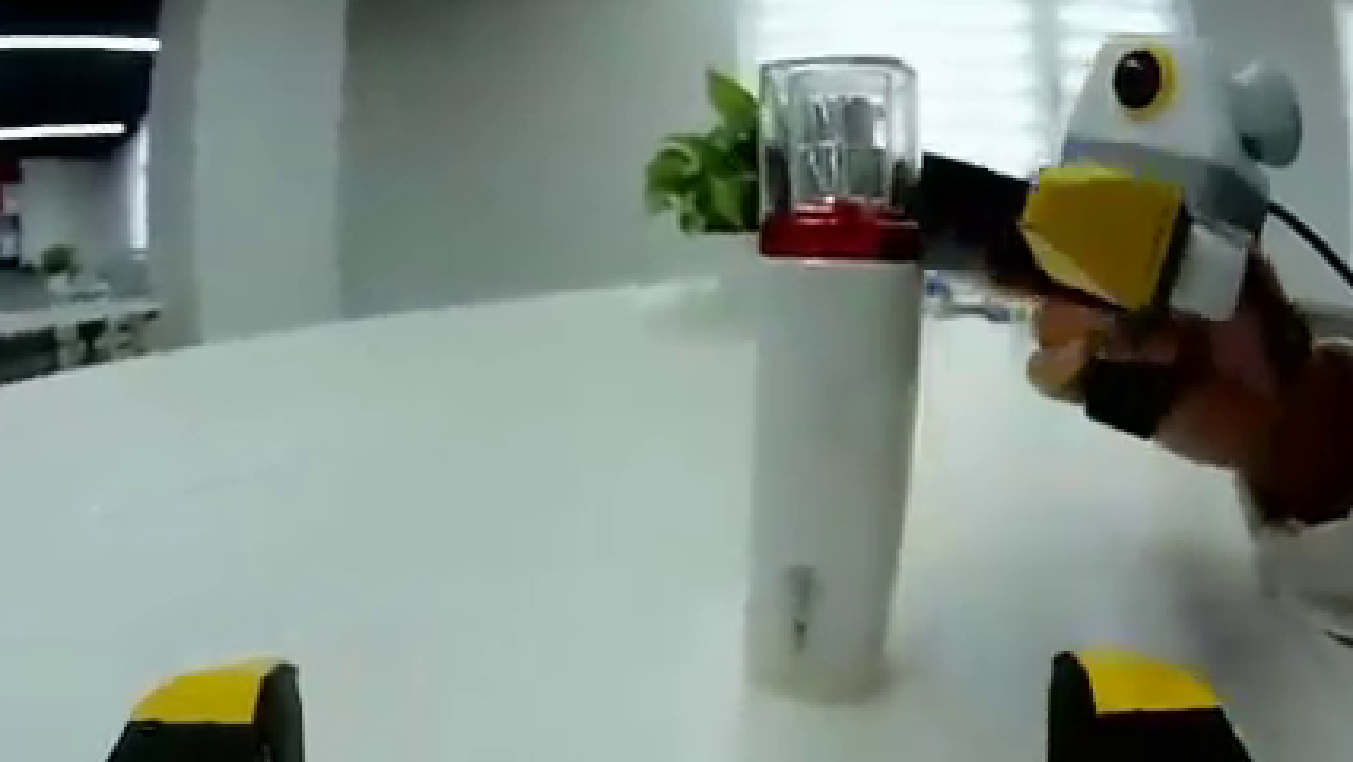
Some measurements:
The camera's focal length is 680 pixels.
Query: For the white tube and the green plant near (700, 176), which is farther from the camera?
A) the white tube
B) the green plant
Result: B)
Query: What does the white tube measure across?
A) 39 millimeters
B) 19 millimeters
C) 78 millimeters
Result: A)
